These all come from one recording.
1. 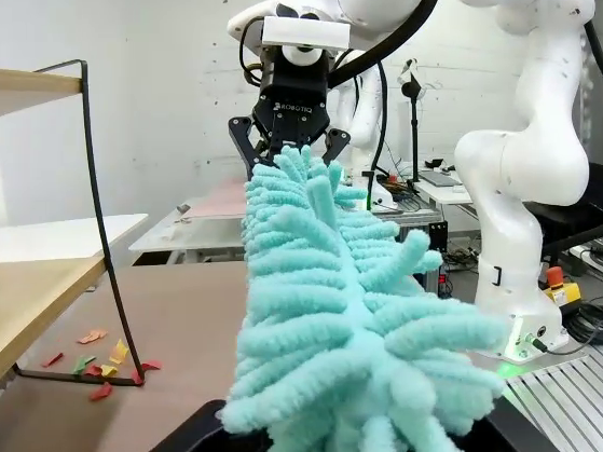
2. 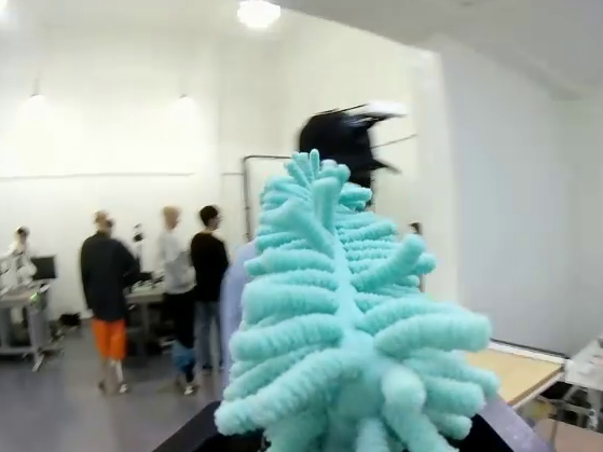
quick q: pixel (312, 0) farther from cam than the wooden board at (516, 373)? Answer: Yes.
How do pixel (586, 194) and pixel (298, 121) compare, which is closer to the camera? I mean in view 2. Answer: pixel (586, 194)
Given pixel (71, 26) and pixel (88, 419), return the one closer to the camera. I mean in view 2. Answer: pixel (88, 419)
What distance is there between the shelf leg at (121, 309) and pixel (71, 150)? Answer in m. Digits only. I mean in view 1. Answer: 2.19
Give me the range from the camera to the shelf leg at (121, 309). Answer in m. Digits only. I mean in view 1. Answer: 0.37
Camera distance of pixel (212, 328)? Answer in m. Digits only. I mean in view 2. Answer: 3.40
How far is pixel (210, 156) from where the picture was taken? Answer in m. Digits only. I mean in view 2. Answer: 6.45
